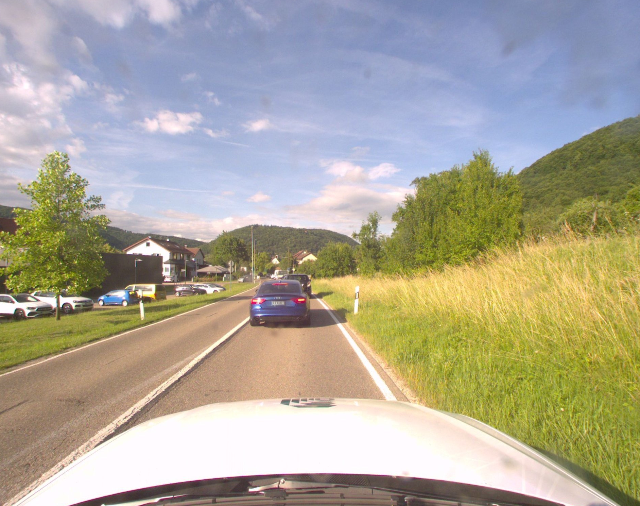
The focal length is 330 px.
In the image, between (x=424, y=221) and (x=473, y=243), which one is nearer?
(x=473, y=243)

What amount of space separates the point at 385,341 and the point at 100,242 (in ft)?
54.6

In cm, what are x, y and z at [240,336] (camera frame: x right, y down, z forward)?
(-204, 210, 819)

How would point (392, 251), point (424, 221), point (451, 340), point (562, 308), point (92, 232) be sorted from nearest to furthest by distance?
1. point (562, 308)
2. point (451, 340)
3. point (92, 232)
4. point (424, 221)
5. point (392, 251)

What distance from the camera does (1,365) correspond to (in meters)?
5.39

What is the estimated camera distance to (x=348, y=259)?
65.7m

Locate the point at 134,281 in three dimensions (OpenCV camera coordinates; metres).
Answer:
(-27.46, 4.15, 47.07)

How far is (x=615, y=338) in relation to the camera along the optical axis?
4086 mm

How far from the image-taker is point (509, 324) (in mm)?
5736

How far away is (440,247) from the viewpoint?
1707 centimetres

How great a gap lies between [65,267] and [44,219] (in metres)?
2.23

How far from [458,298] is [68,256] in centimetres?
1662

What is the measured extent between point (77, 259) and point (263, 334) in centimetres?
1175

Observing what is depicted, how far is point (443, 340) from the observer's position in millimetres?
6119

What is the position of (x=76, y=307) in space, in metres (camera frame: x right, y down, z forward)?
(-17.87, 3.94, 23.11)

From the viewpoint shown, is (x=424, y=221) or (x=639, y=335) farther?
(x=424, y=221)

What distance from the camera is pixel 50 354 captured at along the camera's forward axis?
20.4ft

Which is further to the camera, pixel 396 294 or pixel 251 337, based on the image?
pixel 396 294

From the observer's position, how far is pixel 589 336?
4538 millimetres

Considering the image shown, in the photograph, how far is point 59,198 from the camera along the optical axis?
617 inches

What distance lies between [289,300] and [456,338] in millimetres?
4365

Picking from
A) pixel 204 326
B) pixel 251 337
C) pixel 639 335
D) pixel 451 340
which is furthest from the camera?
pixel 204 326

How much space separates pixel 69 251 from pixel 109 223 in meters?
2.32
